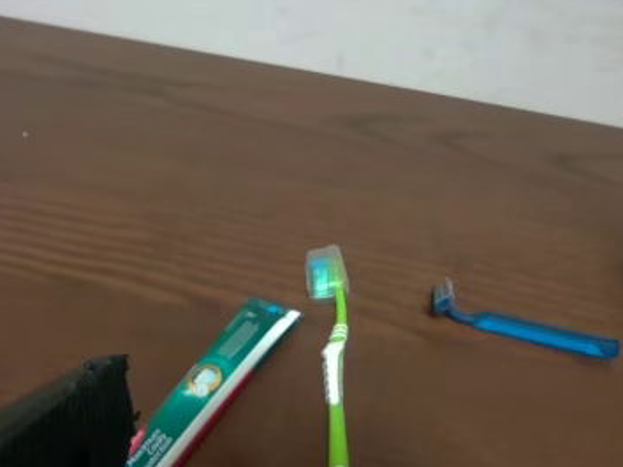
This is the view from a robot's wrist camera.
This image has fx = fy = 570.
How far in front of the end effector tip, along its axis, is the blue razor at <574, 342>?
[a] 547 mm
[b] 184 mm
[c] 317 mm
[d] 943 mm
b
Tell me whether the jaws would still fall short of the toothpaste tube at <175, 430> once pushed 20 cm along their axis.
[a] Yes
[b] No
b
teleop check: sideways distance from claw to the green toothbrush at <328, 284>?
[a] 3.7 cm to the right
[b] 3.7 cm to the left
b
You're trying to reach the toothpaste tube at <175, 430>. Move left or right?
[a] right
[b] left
b
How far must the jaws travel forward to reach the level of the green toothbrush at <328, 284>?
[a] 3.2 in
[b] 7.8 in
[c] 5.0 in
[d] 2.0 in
b
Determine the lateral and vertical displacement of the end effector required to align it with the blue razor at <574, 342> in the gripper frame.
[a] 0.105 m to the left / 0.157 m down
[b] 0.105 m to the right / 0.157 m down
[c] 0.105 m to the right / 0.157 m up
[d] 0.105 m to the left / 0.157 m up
b
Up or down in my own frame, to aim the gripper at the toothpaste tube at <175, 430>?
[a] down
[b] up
a
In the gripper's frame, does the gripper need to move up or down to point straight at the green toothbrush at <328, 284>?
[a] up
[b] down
b
